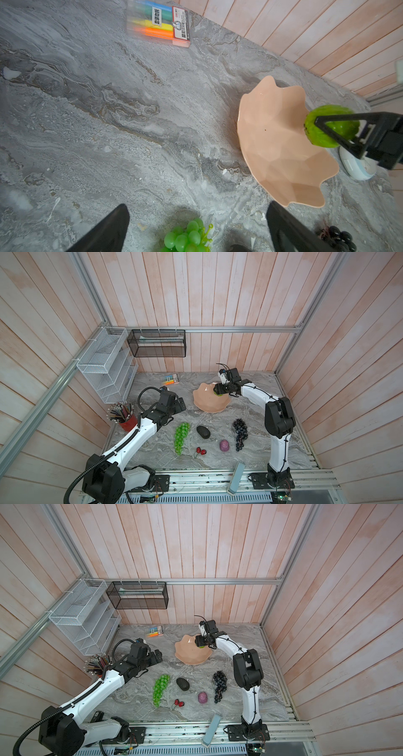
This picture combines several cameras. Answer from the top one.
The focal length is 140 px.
Prompt: the spot at (152, 185) further from lens than the bowl near (274, 142)
Reply YES or NO.
Response: NO

Prompt: Guess how far the small white clock near (357, 166) is from the lens. [inches]
Response: about 15.0 in

Prompt: How far off is the spot at (246, 37) from whoever took this picture in inches?
Response: about 17.7 in

Prompt: How far do you reckon the small white clock near (357, 166) is from the bowl near (274, 142) in inches?
Response: about 10.1 in

Prompt: Is the spot at (40, 206) nearer the camera than the spot at (70, 48), or is it the reverse?
Response: the spot at (40, 206)

Prompt: Now determine: the spot at (118, 191) or the spot at (239, 219), which is farther from the camera?
Response: the spot at (239, 219)

